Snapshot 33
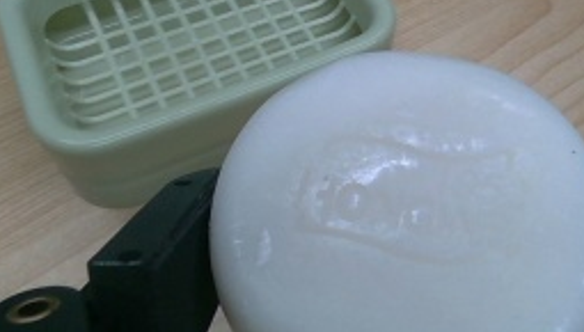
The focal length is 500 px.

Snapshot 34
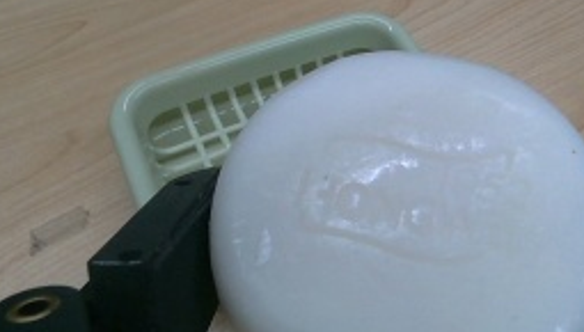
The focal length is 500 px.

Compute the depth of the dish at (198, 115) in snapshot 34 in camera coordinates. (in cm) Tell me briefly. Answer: About 20.3 centimeters.
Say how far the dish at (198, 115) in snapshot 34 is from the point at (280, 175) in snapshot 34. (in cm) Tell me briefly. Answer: My estimate is 13.3 centimeters.
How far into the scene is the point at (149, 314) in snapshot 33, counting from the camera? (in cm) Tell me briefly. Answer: The point at (149, 314) in snapshot 33 sits about 6.8 centimeters away.
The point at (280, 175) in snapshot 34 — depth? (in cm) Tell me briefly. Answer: I'd say 7.6 centimeters.
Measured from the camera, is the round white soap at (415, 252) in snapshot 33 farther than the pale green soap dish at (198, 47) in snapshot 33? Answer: No
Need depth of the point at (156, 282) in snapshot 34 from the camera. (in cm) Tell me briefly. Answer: About 6.8 centimeters from the camera.
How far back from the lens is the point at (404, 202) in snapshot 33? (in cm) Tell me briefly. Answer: It's 7.1 centimeters away.
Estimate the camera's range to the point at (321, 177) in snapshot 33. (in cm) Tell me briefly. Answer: I'd estimate 7.5 centimeters.
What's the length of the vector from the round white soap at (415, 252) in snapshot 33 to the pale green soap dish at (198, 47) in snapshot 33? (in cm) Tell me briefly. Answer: Roughly 13.9 centimeters in a straight line.
